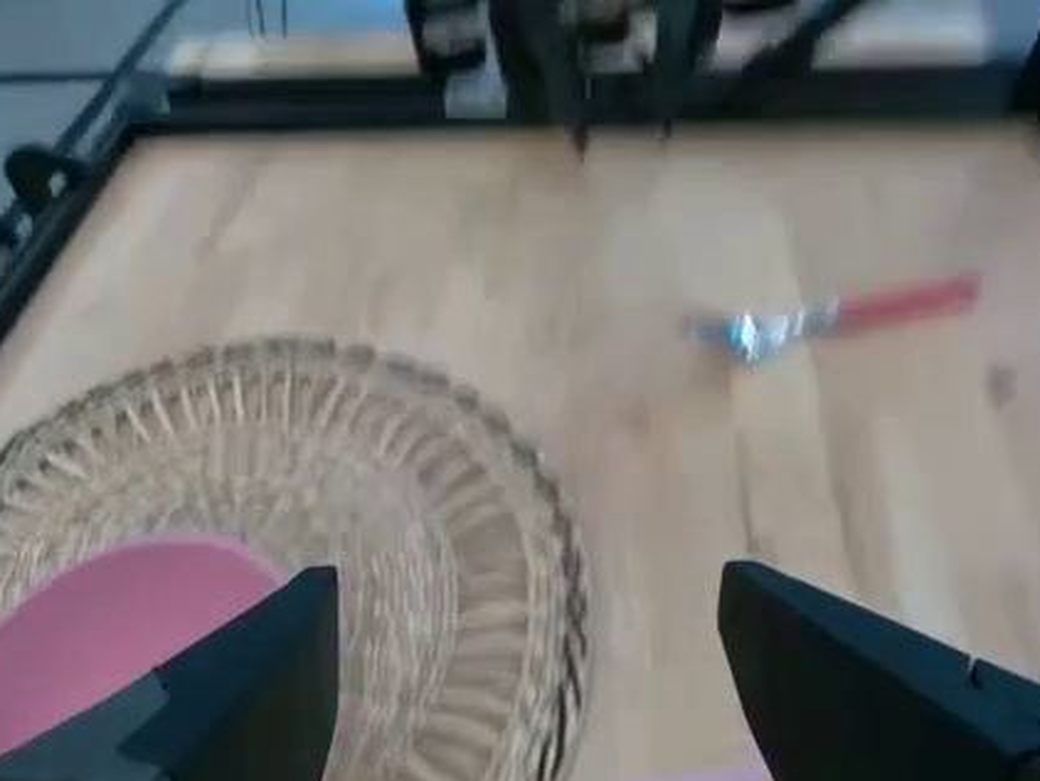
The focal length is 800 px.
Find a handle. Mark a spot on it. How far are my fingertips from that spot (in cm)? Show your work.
Where the fingertips would meet: at (527, 590), depth: about 11.0 cm
Handle: at (930, 299), depth: about 49.1 cm
Forward = object depth - fingertip depth = 49.1 - 11.0 = 38.1 cm
Right of the fingertips: about 28.5 cm
Down from the fingertips: about -11.3 cm
Straight-line distance = sqrt(forward^2 + right^2 + down^2) = sqrt(38.1^2 + 28.5^2 + (-11.3)^2) = 48.9 cm
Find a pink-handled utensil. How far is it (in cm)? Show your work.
Position in the image: (755, 336)
Opposite edges: (705, 344), (975, 300)
Apparent span = sqrt((975 - 705)^2 + (344 - 300)^2) = 274 px
True span: about 16.9 cm
Distance = focal length * true span / apparent span = 800 * 16.9 / 274 = 49.3 cm
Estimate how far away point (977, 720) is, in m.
0.06
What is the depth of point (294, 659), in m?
0.08
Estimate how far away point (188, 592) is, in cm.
35.4
